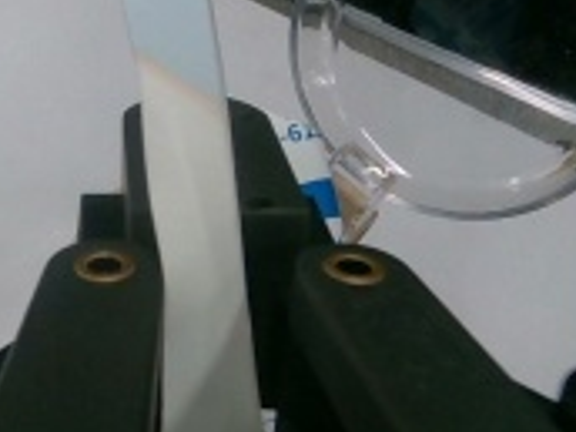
Which lies at a shorter distance from the camera: the surface at (x=189, y=299) or the surface at (x=470, y=102)?
A. the surface at (x=189, y=299)
B. the surface at (x=470, y=102)
-> A
Can you tell how far the surface at (x=189, y=316) is from the camera?
A. 82 millimeters
B. 125 millimeters
-> A
Can you tell if the surface at (x=356, y=329) is more than 39 millimeters away from the camera?
A. Yes
B. No
-> A
what depth is the surface at (x=527, y=366) at
A. 114 millimeters
B. 560 millimeters
C. 194 millimeters
D. 329 millimeters
-> D
In three-dimensional space, how far apart are the surface at (x=189, y=299) and the surface at (x=189, y=316)?
-> 2 millimeters.
How far into the scene is the surface at (x=31, y=48), counting from the camera?
A. 158 millimeters
B. 330 millimeters
-> B
